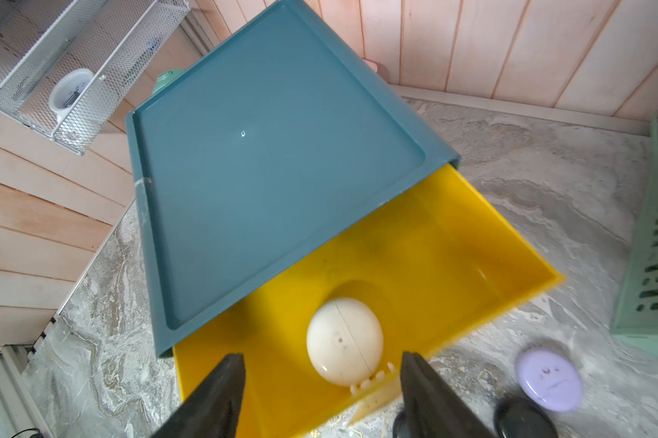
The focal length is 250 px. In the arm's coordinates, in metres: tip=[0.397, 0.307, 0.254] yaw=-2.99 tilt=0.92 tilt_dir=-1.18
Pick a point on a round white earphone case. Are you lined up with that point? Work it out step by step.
Round white earphone case: pixel (343, 340)
Spot straight below the gripper: (352, 359)
Error right in the picture ≈ -0.004 m
Error up in the picture ≈ 0.009 m
Picture right, in the arm's axes = (cos(yaw), sin(yaw)) = (cos(-2.99), sin(-2.99)) = (-0.989, -0.151)
Picture up, in the arm's axes = (-sin(yaw), cos(yaw)) = (0.151, -0.989)
Move = error right × picture right + error up × picture up = -0.004 × (-0.989, -0.151) + 0.009 × (0.151, -0.989) = (0.005, -0.008) m
Target = tip + move = (0.397, 0.307) + (0.005, -0.008) = (0.402, 0.299) m
Length of the move = √(0.005² + (-0.008)²) = 0.009 m
Lined up (within 0.02 m)? 0.009 < 0.02, so yes
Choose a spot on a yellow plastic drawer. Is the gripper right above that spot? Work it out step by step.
Yellow plastic drawer: pixel (446, 254)
Spot straight below the gripper: (352, 359)
Error right in the picture ≈ 0.058 m
Error up in the picture ≈ 0.055 m
Picture right, in the arm's axes = (cos(yaw), sin(yaw)) = (cos(-2.99), sin(-2.99)) = (-0.989, -0.151)
Picture up, in the arm's axes = (-sin(yaw), cos(yaw)) = (0.151, -0.989)
Move = error right × picture right + error up × picture up = 0.058 × (-0.989, -0.151) + 0.055 × (0.151, -0.989) = (-0.049, -0.063) m
Target = tip + move = (0.397, 0.307) + (-0.049, -0.063) = (0.348, 0.244) m
Length of the move = √((-0.049)² + (-0.063)²) = 0.080 m
Lined up (within 0.02 m)? 0.080 ≥ 0.02, so no
